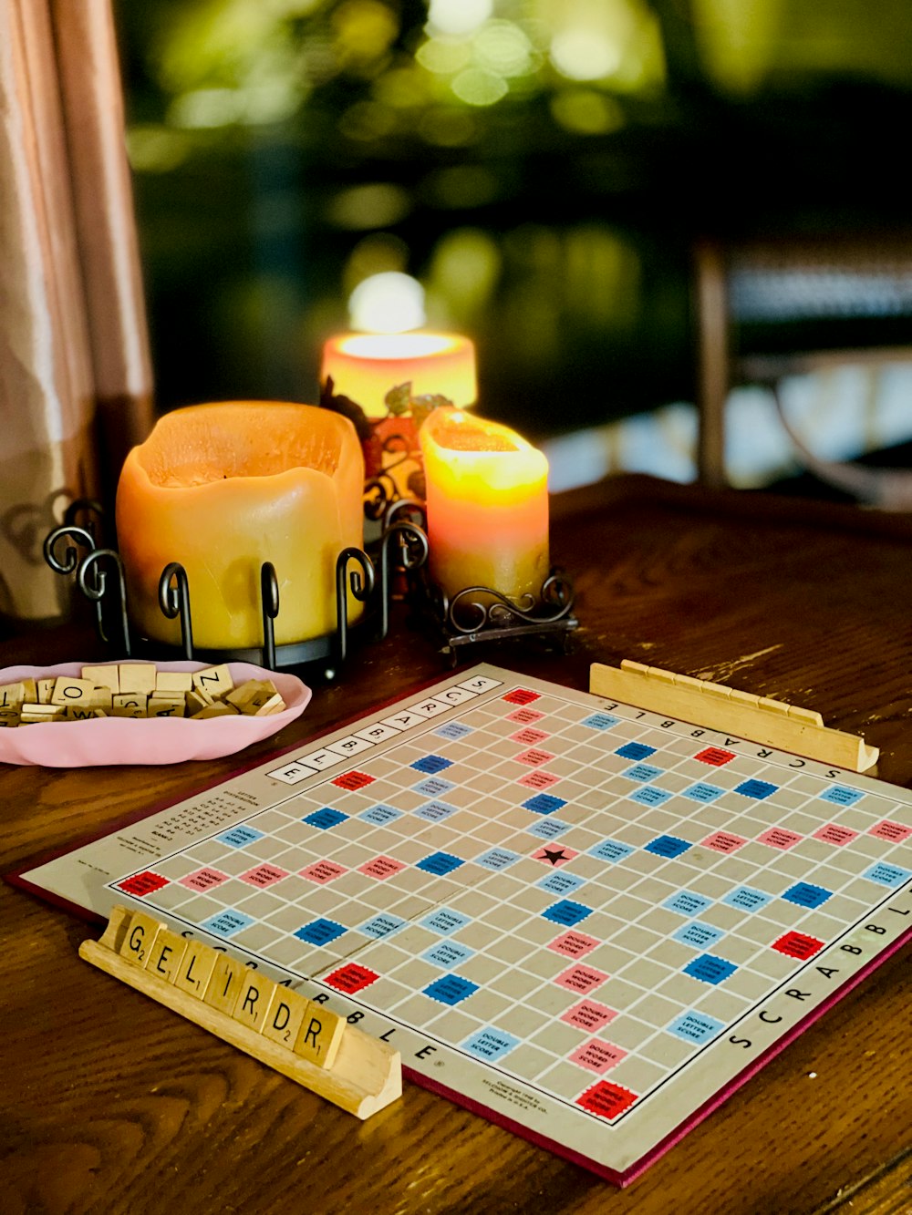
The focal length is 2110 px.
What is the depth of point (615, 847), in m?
1.085
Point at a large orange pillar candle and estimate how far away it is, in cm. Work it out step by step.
Pixel: (241, 518)
Edges: (134, 620), (346, 418)
Apparent size = √((346 − 134)² + (620 − 418)²) = 293 px
Actual size ≈ 18.0 cm
Depth = focal length × actual size ÷ apparent size = 2110 × 18.0 ÷ 293 = 129.6 cm
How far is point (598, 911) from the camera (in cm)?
102.8
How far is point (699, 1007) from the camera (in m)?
0.958
